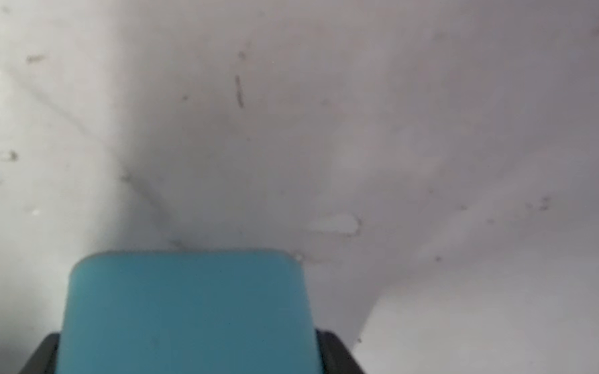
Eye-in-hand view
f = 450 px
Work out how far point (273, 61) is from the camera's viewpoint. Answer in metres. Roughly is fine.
0.06 metres
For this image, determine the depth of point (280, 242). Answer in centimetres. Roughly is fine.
9 centimetres
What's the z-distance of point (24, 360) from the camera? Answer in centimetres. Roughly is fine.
11 centimetres
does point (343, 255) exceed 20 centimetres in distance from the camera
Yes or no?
No
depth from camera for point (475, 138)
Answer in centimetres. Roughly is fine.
8 centimetres
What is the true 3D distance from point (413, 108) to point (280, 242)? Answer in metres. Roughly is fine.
0.04 metres
